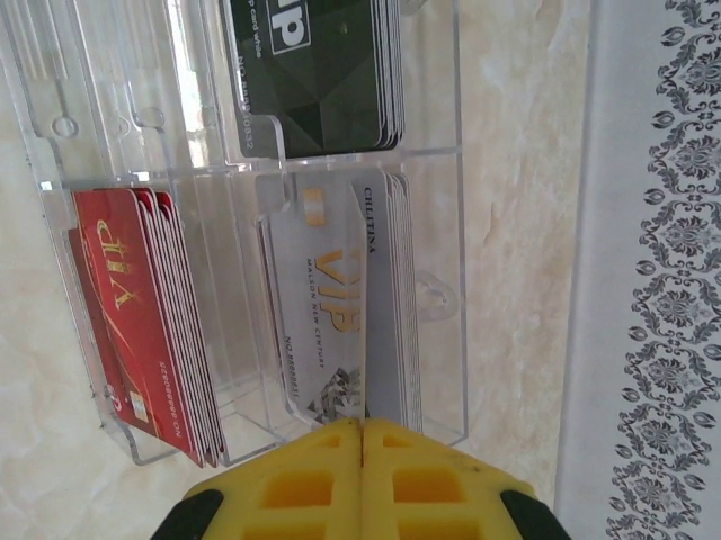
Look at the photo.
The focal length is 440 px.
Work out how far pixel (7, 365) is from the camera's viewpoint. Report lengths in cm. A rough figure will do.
~15 cm
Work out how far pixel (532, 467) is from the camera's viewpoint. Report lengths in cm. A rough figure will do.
~39 cm
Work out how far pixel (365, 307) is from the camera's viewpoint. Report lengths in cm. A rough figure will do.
~13 cm
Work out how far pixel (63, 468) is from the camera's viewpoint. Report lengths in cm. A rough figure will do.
~17 cm
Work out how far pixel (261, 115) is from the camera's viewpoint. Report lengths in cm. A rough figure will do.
~13 cm
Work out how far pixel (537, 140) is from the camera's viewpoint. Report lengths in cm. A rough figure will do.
~32 cm
